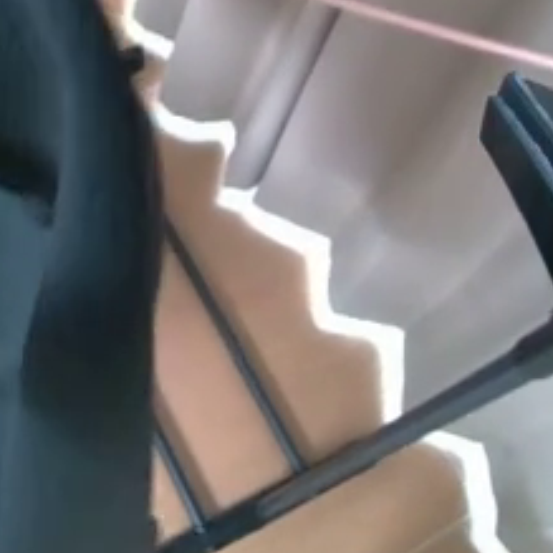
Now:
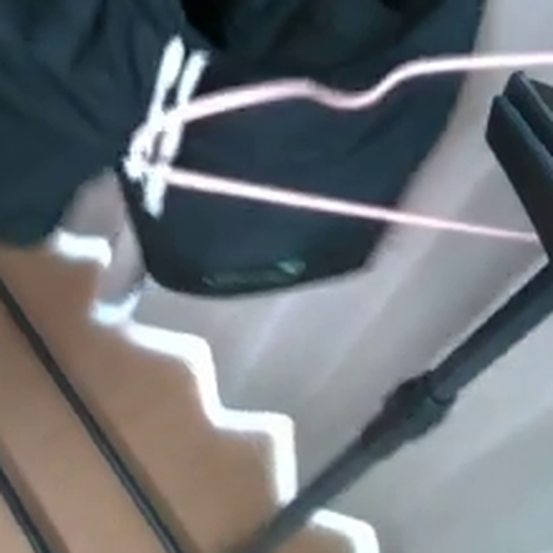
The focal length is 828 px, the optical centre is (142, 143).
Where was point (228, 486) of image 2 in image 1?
[335, 385]
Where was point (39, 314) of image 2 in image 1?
[158, 190]
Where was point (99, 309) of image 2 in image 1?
[222, 192]
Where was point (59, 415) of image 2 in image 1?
[170, 292]
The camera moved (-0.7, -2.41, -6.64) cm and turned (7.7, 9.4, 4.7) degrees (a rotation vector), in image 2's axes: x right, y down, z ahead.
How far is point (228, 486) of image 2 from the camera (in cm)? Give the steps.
Same point in image 1: (335, 385)
Lens distortion: small
With the camera's turn undone = (335, 385) rotated by (-7.7, -9.4, -4.7) degrees = (226, 491)
Shift in y = 491 - 486 = 5 px, too small to triangulate
Depth by eye ≈ 129.4 cm
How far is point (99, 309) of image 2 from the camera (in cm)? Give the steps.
Same point in image 1: (222, 192)
Lens distortion: small
With the camera's turn undone = (222, 192) rotated by (-7.7, -9.4, -4.7) degrees = (94, 304)
Shift in x = 94 - 99 = -5 px, too small to triangulate
Depth by eye ≈ 144.6 cm
